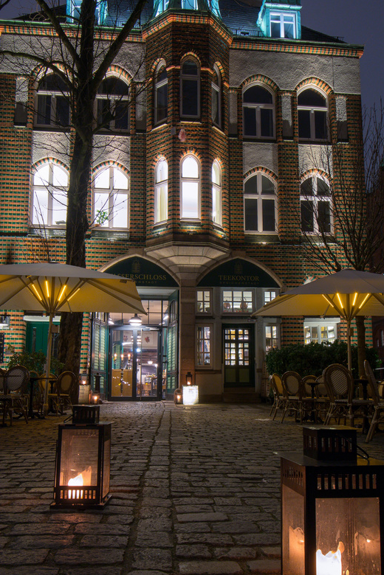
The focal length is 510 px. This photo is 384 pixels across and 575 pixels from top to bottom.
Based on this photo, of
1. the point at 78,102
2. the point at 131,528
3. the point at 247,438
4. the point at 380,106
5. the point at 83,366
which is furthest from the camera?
the point at 83,366

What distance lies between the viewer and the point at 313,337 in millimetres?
17144

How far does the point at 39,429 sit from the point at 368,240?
788 centimetres

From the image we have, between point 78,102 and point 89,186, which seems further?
point 89,186

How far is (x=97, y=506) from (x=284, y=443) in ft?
12.6

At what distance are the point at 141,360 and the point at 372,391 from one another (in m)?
11.6

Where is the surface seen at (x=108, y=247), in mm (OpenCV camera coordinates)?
(-2647, -1262, 16298)

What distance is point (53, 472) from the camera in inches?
176

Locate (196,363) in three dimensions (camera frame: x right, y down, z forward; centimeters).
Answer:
(16, 252, 1656)

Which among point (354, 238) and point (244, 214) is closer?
point (354, 238)

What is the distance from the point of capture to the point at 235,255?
1666cm

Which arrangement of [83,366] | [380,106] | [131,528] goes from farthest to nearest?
1. [83,366]
2. [380,106]
3. [131,528]

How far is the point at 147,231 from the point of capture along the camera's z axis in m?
16.4

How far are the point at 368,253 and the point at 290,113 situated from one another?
7.99 meters

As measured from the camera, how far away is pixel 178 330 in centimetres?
1625

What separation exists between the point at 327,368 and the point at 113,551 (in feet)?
19.0

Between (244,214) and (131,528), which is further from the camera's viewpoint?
(244,214)

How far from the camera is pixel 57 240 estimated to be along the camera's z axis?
16.0 metres

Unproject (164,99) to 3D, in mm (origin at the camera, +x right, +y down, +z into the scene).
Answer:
(-901, -6030, 16940)

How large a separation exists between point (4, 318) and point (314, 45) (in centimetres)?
1374

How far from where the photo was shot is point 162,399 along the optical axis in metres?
17.4

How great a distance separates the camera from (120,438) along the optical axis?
6.80 metres

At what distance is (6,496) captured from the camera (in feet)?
11.5
